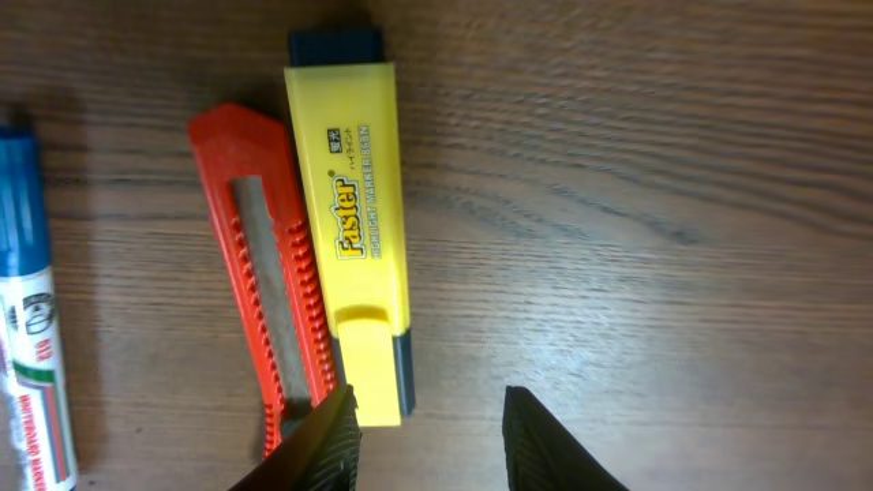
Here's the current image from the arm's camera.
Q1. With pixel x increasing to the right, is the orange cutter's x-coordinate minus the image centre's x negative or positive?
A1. negative

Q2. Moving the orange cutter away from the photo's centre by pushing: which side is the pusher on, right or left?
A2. right

